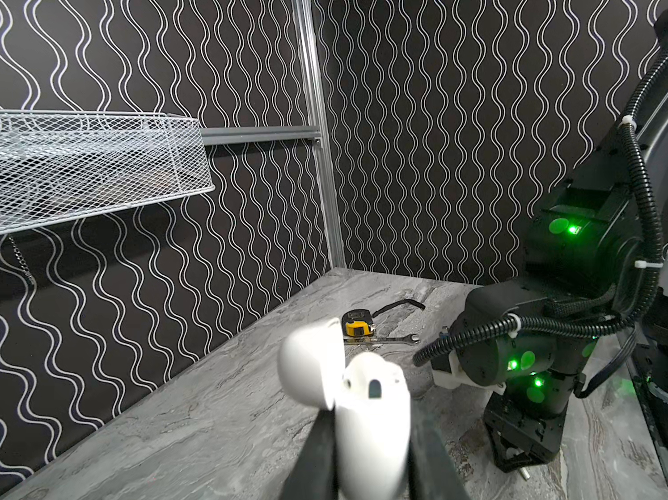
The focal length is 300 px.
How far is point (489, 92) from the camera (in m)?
0.657
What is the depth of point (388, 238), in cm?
92.8
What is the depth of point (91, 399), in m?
0.488
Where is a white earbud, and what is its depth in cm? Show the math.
Location: (373, 398)
Endpoints: (336, 432), (409, 432)
Span in pixels = 409 − 336 = 73 px
Physical span ≈ 1.7 cm
Depth = focal length × physical span / span in pixels = 300 × 1.7 / 73 = 7.0 cm
